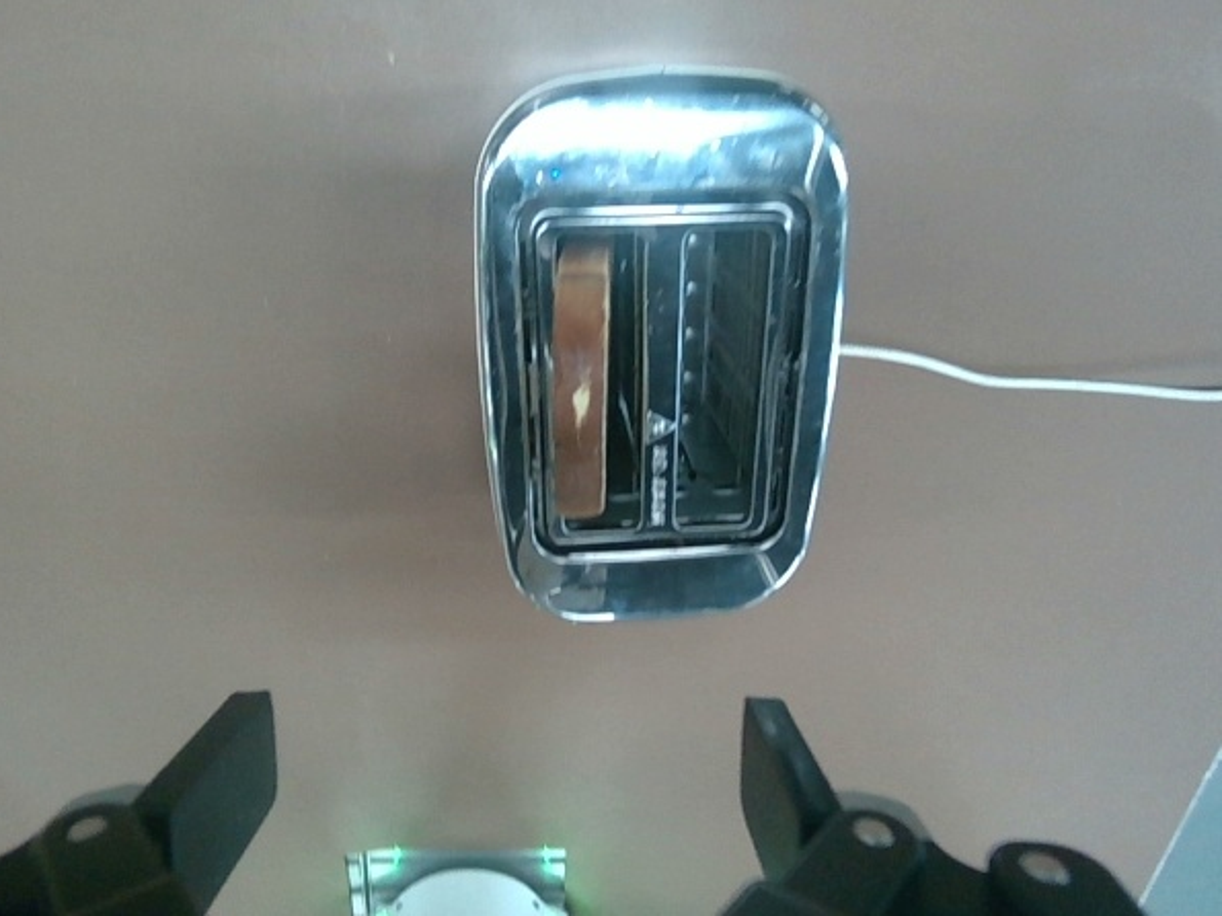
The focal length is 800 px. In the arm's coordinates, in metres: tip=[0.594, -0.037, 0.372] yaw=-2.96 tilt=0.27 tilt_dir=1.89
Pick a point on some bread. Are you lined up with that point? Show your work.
Bread: at (578, 380)
Spot straight below the gripper: (522, 395)
Offset right in the image ≈ 0.024 m
Offset up in the image ≈ 0.008 m
Image right, in the arm's axes = (cos(yaw), sin(yaw)) = (cos(-2.96), sin(-2.96)) = (-0.984, -0.181)
Image up, in the arm's axes = (-sin(yaw), cos(yaw)) = (0.181, -0.984)
Move = offset right × image right + offset up × image up = 0.024 × (-0.984, -0.181) + 0.008 × (0.181, -0.984) = (-0.022, -0.012) m
Target = tip + move = (0.594, -0.037) + (-0.022, -0.012) = (0.572, -0.049) m
Length of the move = √((-0.022)² + (-0.012)²) = 0.025 m
Lined up (within 0.02 m)? 0.025 ≥ 0.02, so no
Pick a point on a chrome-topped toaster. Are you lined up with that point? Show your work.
Chrome-topped toaster: at (660, 134)
Spot straight below the gripper: (522, 395)
Offset right in the image ≈ 0.055 m
Offset up in the image ≈ 0.107 m
Image right, in the arm's axes = (cos(yaw), sin(yaw)) = (cos(-2.96), sin(-2.96)) = (-0.984, -0.181)
Image up, in the arm's axes = (-sin(yaw), cos(yaw)) = (0.181, -0.984)
Move = offset right × image right + offset up × image up = 0.055 × (-0.984, -0.181) + 0.107 × (0.181, -0.984) = (-0.035, -0.115) m
Target = tip + move = (0.594, -0.037) + (-0.035, -0.115) = (0.559, -0.152) m
Length of the move = √((-0.035)² + (-0.115)²) = 0.120 m
Lined up (within 0.02 m)? 0.120 ≥ 0.02, so no
